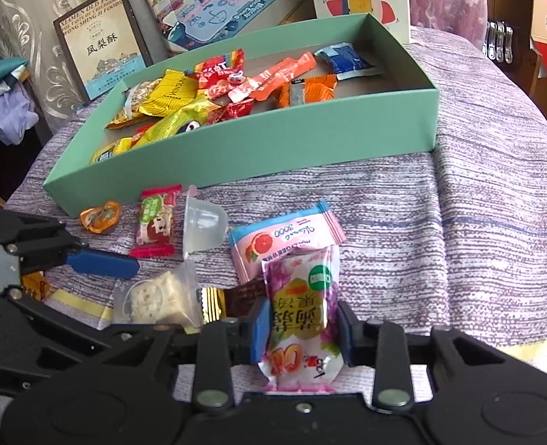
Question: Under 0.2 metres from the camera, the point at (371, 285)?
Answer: yep

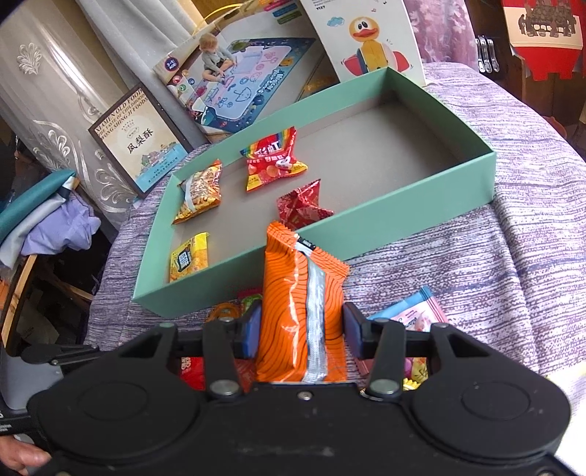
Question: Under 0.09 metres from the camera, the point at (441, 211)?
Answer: nope

